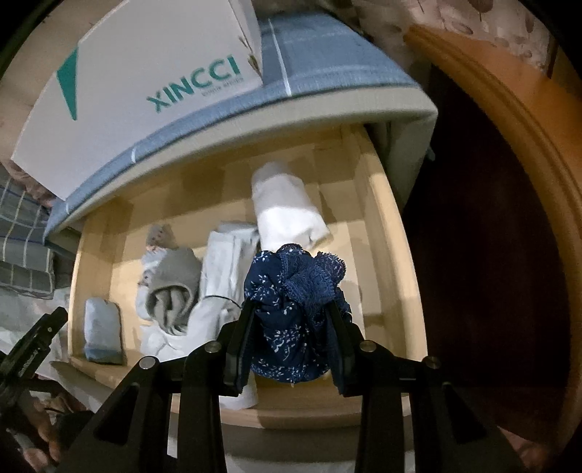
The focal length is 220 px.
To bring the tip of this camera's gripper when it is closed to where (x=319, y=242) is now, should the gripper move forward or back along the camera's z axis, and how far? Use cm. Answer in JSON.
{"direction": "forward", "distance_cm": 11.5}

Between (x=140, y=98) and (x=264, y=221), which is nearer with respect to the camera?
(x=140, y=98)

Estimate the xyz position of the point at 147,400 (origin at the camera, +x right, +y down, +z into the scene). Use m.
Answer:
(-0.045, 0.049, 0.045)

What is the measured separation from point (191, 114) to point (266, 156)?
18.0cm

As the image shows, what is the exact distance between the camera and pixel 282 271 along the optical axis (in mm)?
115

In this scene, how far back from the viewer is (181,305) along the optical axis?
197mm

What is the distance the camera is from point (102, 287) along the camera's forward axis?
10.97 inches

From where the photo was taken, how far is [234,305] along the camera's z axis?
0.627 ft

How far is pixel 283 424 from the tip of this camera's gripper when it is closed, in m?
0.107

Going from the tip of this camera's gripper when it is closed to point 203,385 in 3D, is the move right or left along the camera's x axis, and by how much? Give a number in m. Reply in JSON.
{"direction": "left", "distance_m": 0.028}

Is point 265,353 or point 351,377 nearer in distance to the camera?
point 351,377

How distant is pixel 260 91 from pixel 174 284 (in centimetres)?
19.1

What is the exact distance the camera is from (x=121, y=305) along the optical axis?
0.914 feet

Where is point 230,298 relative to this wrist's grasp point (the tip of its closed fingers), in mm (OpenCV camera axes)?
(-55, 13, 62)

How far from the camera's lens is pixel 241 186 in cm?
30.3

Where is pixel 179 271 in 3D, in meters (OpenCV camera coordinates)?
(-0.115, 0.030, 0.211)

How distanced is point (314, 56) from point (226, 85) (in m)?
0.076

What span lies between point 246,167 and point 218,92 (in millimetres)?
184

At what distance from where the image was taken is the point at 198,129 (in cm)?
13.4

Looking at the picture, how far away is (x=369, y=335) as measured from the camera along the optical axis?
0.657 feet

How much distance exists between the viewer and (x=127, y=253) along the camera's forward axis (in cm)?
31.1

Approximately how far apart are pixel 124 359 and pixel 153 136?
0.327 meters

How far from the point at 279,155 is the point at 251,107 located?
7.28 inches

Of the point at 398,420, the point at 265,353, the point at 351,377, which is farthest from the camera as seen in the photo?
the point at 265,353

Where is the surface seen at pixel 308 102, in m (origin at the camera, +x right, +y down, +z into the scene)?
(0.012, -0.091, 0.122)

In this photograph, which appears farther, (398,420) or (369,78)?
(369,78)

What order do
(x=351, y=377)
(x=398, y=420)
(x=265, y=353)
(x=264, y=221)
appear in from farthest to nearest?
(x=264, y=221), (x=265, y=353), (x=351, y=377), (x=398, y=420)
